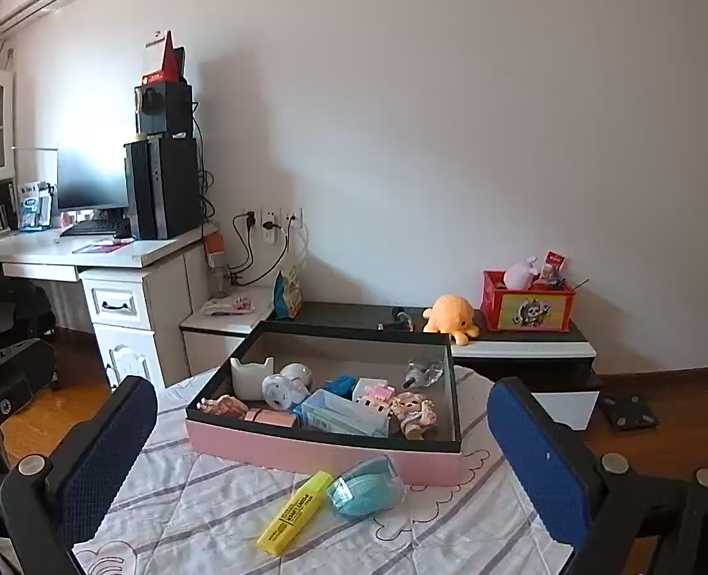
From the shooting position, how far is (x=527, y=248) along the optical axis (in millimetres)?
1479

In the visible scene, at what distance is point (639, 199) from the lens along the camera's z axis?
1.344 metres

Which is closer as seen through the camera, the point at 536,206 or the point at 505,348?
the point at 505,348

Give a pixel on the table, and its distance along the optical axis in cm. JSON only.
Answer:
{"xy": [211, 568], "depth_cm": 25.0}

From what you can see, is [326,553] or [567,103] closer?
[326,553]

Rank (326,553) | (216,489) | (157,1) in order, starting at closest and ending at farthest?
(326,553) < (216,489) < (157,1)

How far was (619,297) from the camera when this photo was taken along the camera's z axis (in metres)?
1.484

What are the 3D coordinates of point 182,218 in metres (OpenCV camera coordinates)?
(-0.646, -0.261, 1.388)

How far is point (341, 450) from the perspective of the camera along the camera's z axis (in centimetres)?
35.6

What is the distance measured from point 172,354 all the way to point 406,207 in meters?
1.029

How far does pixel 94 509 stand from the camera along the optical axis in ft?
0.212

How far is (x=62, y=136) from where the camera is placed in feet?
5.163

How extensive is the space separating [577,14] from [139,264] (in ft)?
6.284

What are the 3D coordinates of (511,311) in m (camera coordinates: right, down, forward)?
(0.568, 0.089, 1.350)

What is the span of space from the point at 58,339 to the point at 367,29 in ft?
8.011

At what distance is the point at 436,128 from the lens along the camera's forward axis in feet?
4.551

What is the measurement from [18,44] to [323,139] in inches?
84.77

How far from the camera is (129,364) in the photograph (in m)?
1.247
